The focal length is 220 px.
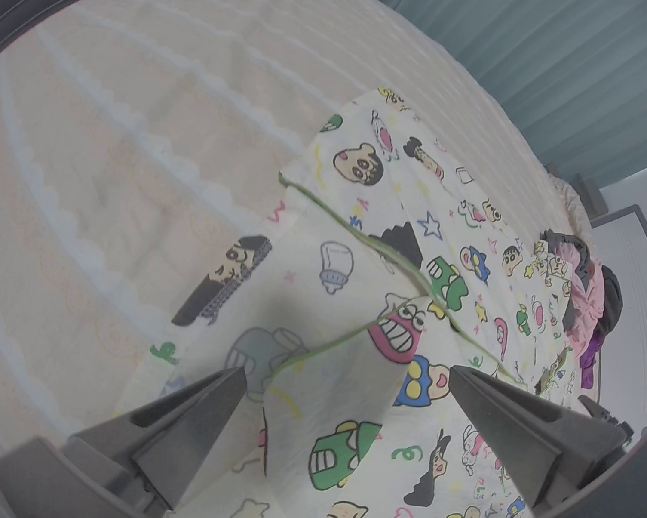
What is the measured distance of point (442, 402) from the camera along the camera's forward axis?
13.8 cm

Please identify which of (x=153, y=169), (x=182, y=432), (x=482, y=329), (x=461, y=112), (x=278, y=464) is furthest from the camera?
(x=461, y=112)

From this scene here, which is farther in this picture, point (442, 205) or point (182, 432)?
point (442, 205)

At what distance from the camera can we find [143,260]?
0.335 ft

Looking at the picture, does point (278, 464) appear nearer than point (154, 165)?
Yes

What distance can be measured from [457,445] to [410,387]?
0.289 feet

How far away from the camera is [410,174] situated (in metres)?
0.206

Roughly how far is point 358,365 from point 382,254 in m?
0.077

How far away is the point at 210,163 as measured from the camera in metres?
0.133

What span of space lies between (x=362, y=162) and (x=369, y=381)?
0.169m

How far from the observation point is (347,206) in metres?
0.158

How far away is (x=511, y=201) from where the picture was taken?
13.03 inches

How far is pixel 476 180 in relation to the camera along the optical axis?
0.915ft

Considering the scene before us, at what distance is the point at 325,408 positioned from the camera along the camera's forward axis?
108mm

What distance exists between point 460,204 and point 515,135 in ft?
2.655

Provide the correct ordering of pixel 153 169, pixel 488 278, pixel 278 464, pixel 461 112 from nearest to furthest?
pixel 278 464 → pixel 153 169 → pixel 488 278 → pixel 461 112

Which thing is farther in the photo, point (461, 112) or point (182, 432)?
point (461, 112)

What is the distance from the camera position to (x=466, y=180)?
0.252m

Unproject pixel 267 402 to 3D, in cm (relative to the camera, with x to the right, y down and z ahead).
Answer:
(-3.0, 7.2, 9.9)

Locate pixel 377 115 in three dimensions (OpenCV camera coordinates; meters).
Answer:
(0.057, -0.159, 0.216)

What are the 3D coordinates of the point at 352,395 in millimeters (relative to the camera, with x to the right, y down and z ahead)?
(16, 79, 116)

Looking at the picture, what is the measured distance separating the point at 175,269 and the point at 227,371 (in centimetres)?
5.8

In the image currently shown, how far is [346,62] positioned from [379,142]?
15.7 cm
